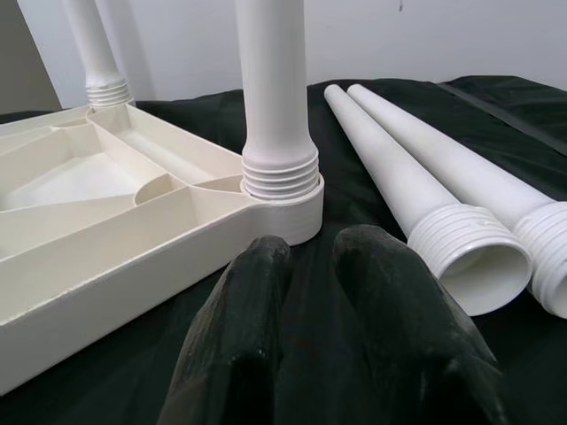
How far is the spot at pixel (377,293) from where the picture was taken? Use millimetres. It's roughly 71 mm from the lens.
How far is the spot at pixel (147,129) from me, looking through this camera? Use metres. Maybe 0.392 m.
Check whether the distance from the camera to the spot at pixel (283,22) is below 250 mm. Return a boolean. true
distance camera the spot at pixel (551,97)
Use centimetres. Estimated at 38.4 cm.
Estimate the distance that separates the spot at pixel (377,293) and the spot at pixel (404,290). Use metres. My estimate is 0.007 m.
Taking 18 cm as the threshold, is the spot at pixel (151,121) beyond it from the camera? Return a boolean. true
